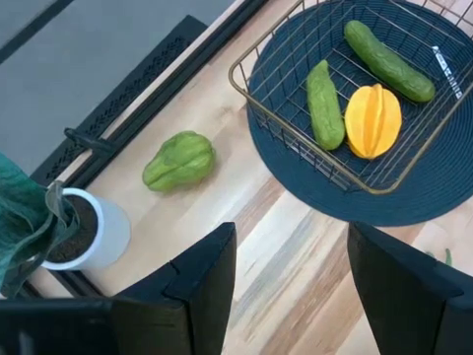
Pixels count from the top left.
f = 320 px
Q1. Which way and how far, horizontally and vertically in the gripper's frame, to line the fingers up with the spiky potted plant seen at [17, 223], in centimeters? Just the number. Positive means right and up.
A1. (-23.9, -8.2)

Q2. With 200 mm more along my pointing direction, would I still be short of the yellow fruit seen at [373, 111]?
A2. Yes

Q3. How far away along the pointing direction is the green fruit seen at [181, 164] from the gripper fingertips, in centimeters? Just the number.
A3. 29.6

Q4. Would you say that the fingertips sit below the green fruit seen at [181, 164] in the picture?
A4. Yes

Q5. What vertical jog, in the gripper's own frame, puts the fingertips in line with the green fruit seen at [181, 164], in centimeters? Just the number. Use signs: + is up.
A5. -6.4

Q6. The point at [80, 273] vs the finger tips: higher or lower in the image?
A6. Lower

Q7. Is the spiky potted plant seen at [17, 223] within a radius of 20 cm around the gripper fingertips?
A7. No

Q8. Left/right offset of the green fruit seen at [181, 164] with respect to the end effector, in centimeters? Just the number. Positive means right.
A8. -11.4

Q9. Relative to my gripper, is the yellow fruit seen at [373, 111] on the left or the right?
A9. right

